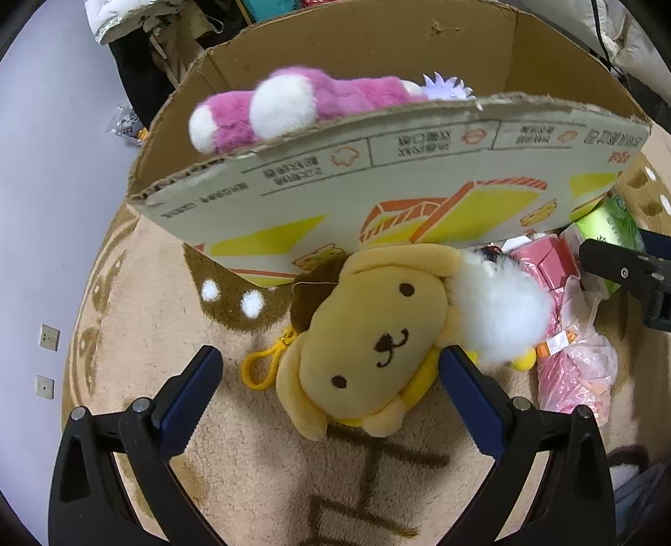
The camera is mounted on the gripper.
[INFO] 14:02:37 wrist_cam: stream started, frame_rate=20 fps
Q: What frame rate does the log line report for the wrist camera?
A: 20 fps
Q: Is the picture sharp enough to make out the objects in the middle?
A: Yes, the objects in the middle are clear and evenly lit.
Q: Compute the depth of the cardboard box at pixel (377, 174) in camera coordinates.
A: 7.6 cm
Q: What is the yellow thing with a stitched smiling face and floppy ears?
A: A plush dog toy
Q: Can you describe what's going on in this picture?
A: A black gripper with blue pads is held over a beige, brown-patterned blanket where several soft toys and packaged items lie. Above them is an open cardboard box with a pink and white fuzzy item resting at its rim. A pale wall with two small switches or sockets runs along the left side.
